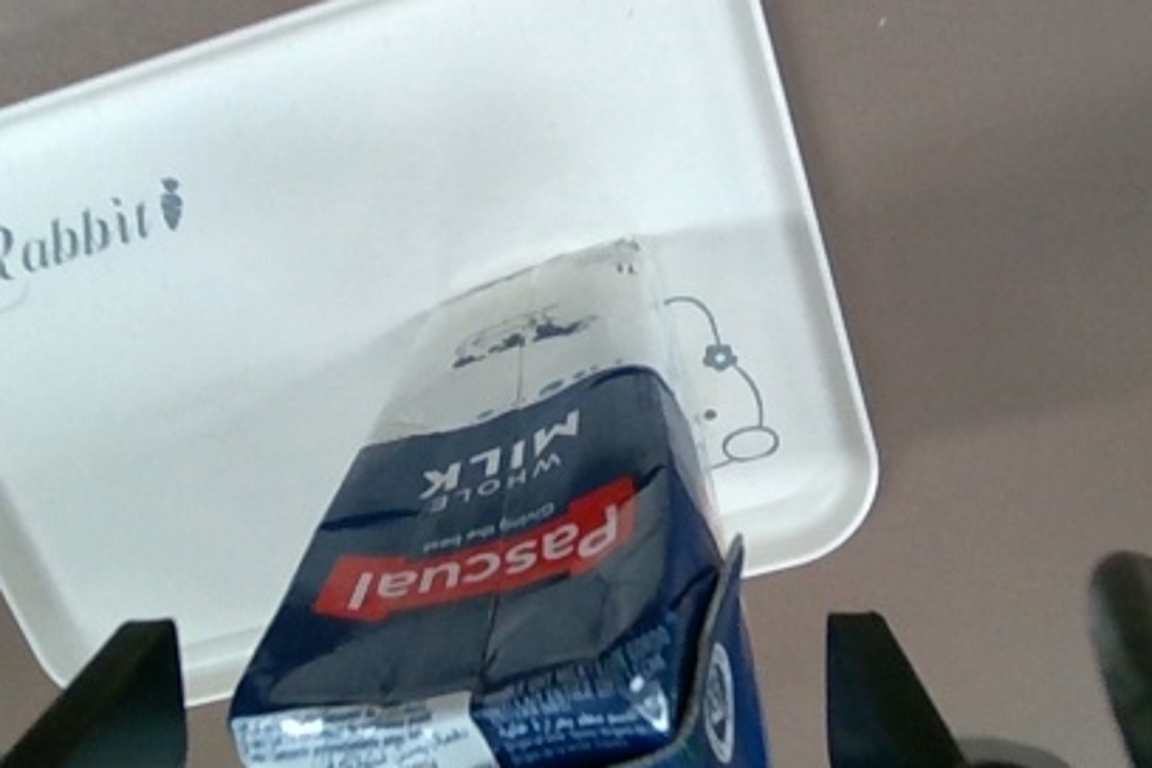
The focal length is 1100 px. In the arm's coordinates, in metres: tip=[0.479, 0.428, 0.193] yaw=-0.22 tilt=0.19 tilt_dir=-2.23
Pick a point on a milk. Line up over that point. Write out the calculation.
Milk: at (512, 642)
Where the gripper would land: (505, 633)
Gap right in the image ≈ 0.001 m
Gap up in the image ≈ 0.001 m
Image right, in the arm's axes = (cos(yaw), sin(yaw)) = (cos(-0.22), sin(-0.22)) = (0.976, -0.218)
Image up, in the arm's axes = (-sin(yaw), cos(yaw)) = (0.218, 0.976)
Move = gap right · image right + gap up · image up = 0.001 · (0.976, -0.218) + 0.001 · (0.218, 0.976) = (0.001, 0.001) m
Target = tip + move = (0.479, 0.428) + (0.001, 0.001) = (0.480, 0.429) m
Length of the move = √(0.001² + 0.001²) = 0.001 m
Lined up before the move (within 0.02 m)? 0.001 < 0.02, so yes
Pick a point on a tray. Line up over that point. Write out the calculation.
Tray: at (320, 303)
Where the gripper would land: (505, 633)
Gap right in the image ≈ -0.085 m
Gap up in the image ≈ -0.016 m, after correcting for the viewing angle (in raw pixels, the point is above the landing spot)
Image right, in the arm's axes = (cos(yaw), sin(yaw)) = (cos(-0.22), sin(-0.22)) = (0.976, -0.218)
Image up, in the arm's axes = (-sin(yaw), cos(yaw)) = (0.218, 0.976)
Move = gap right · image right + gap up · image up = -0.085 · (0.976, -0.218) + (-0.016) · (0.218, 0.976) = (-0.086, 0.003) m
Target = tip + move = (0.479, 0.428) + (-0.086, 0.003) = (0.393, 0.431) m
Length of the move = √((-0.086)² + 0.003²) = 0.086 m
Lined up before the move (within 0.02 m)? 0.086 ≥ 0.02, so no
